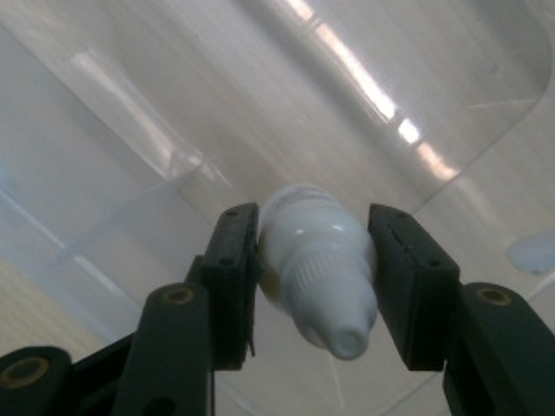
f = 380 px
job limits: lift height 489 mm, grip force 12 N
Looking at this photo, what's the depth of the small white dropper bottle at (314,267)? -> 78 mm
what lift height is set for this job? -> 489 mm
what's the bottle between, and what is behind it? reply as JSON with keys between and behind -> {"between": "two black gripper fingers", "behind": "clear plastic container"}
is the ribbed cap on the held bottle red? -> No, it's white.
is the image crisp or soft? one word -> Soft
